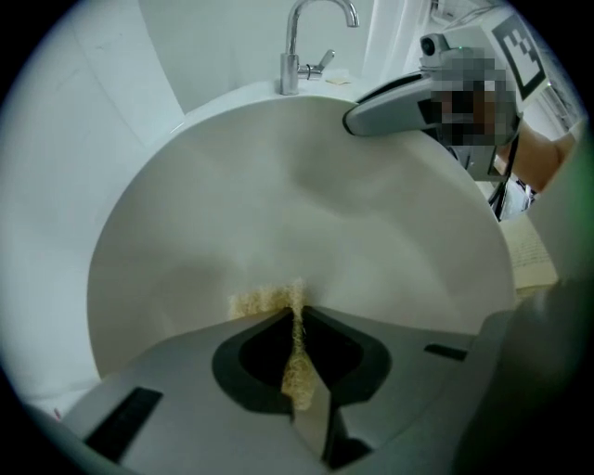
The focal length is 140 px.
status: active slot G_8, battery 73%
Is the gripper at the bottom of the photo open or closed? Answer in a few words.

Closed or nearly closed

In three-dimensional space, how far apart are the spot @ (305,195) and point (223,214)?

0.089 m.

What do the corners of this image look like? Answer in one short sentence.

The corners are dark, as in a wide-angle lens view.

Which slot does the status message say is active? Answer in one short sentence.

The active slot is G_8.

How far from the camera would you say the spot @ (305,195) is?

0.150 m.

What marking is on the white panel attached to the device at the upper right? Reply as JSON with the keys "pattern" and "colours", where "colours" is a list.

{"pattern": "blocky square marker", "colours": ["black", "white"]}

